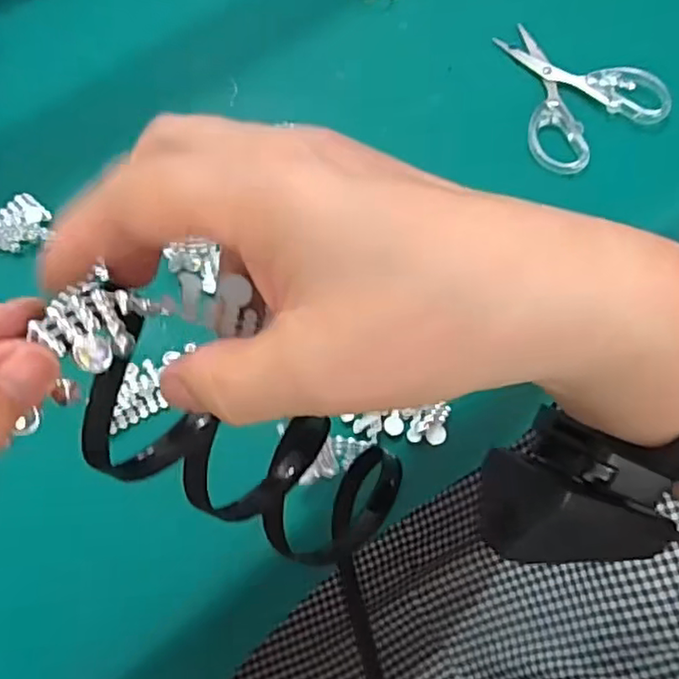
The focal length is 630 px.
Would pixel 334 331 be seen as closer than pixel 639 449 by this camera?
Yes

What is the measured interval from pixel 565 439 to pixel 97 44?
419 mm

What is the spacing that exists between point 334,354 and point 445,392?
0.03 meters

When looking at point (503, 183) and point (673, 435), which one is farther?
point (503, 183)

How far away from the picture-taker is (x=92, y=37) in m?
0.45

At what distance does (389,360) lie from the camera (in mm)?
134

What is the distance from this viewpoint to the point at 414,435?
318 millimetres

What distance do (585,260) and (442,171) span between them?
12.14 inches

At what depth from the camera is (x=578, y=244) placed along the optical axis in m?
0.14

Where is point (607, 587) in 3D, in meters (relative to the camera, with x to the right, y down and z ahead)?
(0.179, 0.166, 0.403)

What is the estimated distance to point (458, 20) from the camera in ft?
1.40

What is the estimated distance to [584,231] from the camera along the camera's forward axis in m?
0.14

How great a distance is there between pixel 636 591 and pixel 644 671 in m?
0.05

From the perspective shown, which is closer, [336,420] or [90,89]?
[336,420]

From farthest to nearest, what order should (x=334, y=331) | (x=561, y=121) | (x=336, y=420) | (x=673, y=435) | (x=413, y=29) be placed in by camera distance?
1. (x=413, y=29)
2. (x=561, y=121)
3. (x=336, y=420)
4. (x=673, y=435)
5. (x=334, y=331)

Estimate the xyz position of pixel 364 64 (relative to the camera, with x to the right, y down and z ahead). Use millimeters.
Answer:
(18, -187, 435)

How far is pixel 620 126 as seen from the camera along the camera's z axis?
38.8cm

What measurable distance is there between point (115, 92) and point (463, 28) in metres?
0.24

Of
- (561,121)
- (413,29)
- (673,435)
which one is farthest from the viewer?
(413,29)

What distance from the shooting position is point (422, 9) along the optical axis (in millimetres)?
434

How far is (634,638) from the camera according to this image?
389 mm

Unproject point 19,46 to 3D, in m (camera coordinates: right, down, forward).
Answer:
(-0.217, -0.199, 0.444)

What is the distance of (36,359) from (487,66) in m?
0.36
